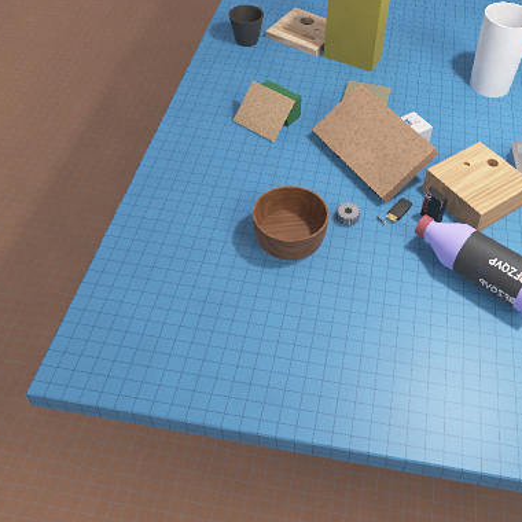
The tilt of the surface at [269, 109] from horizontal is 44 deg.
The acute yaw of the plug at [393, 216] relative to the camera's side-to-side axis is 51 deg.
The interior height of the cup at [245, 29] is 5 centimeters.
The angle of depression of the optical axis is 51 deg.
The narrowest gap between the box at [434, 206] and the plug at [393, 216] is 2 centimeters.
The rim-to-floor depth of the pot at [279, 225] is 4 centimeters.
